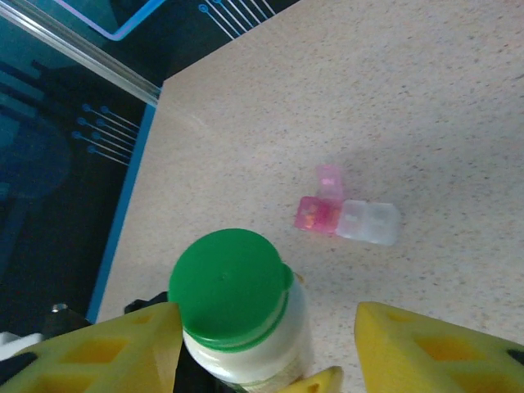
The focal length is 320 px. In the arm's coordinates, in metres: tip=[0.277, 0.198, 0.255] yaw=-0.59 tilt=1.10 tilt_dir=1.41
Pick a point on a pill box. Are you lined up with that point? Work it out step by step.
Pill box: at (348, 218)
Where the gripper would land if lowered vertically: (270, 319)
Gap right in the picture ≈ -0.065 m, after correcting for the viewing angle (in raw pixels, the point is right of the landing spot)
Gap up in the picture ≈ 0.125 m
Picture right, in the arm's axes = (cos(yaw), sin(yaw)) = (cos(-0.59), sin(-0.59)) = (0.831, -0.556)
Picture up, in the arm's axes = (-sin(yaw), cos(yaw)) = (0.556, 0.831)
Move = gap right * picture right + gap up * picture up = -0.065 * (0.831, -0.556) + 0.125 * (0.556, 0.831) = (0.015, 0.140) m
New position = tip + move = (0.277, 0.198) + (0.015, 0.140) = (0.292, 0.338) m
Length of the move = sqrt(0.015^2 + 0.140^2) = 0.141 m
Lined up (within 0.02 m)? 0.141 >= 0.02, so no
